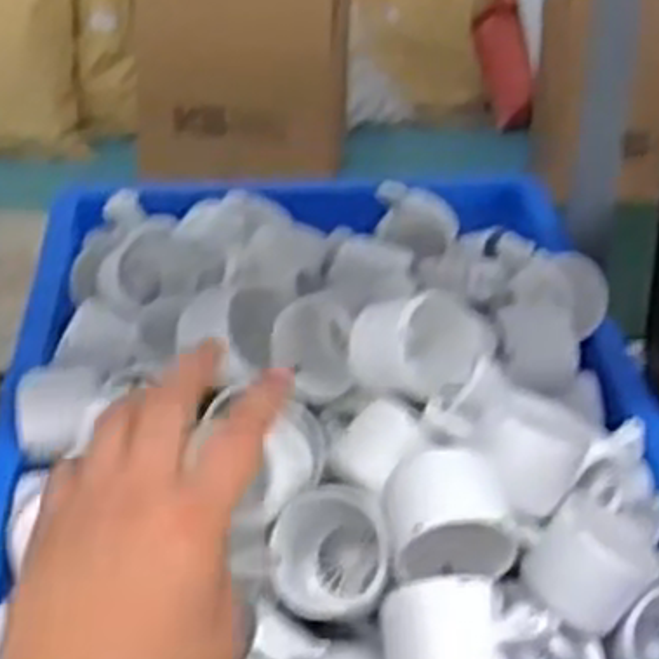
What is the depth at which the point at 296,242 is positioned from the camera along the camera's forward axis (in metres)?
0.90

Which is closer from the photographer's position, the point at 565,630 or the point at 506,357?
the point at 565,630

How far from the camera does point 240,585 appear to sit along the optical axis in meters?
0.60

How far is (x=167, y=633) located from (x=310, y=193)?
1.928 feet

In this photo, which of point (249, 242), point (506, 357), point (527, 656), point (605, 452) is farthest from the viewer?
point (249, 242)

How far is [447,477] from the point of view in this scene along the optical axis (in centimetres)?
59.7

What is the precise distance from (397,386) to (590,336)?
24.0 centimetres

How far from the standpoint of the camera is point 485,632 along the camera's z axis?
0.59 m

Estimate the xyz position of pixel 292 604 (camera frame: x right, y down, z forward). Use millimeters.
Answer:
(-17, 136, 634)

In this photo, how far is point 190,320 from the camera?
0.73 m

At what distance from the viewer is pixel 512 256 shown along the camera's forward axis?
35.06 inches

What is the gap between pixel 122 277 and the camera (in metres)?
0.88

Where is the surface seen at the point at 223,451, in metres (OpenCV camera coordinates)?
(-0.045, 0.052, 0.546)

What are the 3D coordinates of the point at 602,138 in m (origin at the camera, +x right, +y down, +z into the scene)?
(0.211, -0.148, 0.932)

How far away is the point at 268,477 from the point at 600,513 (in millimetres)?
195

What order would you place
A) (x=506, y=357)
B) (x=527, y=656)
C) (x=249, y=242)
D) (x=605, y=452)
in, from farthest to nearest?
(x=249, y=242) → (x=506, y=357) → (x=605, y=452) → (x=527, y=656)

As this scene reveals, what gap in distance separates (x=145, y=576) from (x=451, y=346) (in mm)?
254

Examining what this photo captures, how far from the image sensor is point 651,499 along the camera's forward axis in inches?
27.97

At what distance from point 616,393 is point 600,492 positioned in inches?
5.79

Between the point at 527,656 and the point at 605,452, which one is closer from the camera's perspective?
the point at 527,656

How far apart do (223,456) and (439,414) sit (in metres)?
0.14

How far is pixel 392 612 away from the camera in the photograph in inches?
23.64

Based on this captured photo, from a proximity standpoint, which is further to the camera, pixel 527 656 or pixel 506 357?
pixel 506 357
